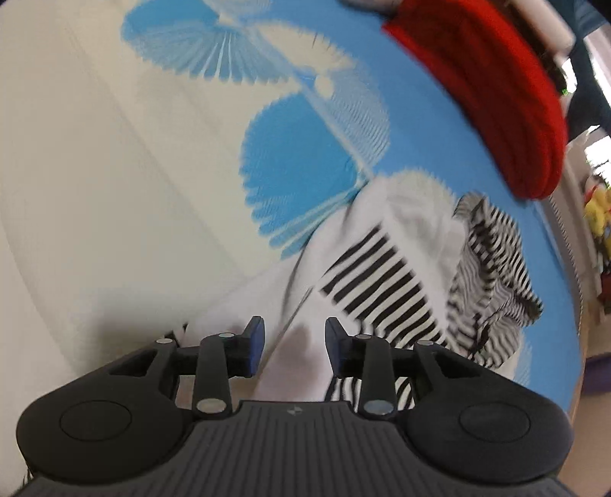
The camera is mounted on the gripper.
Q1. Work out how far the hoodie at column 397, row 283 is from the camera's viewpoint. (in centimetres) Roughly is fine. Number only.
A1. 27

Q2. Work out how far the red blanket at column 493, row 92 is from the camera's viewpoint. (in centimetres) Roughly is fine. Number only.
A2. 42

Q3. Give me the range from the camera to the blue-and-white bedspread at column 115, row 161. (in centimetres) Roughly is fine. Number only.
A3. 19

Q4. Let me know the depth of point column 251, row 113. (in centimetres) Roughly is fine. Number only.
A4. 26

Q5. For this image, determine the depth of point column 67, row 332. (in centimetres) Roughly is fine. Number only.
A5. 15

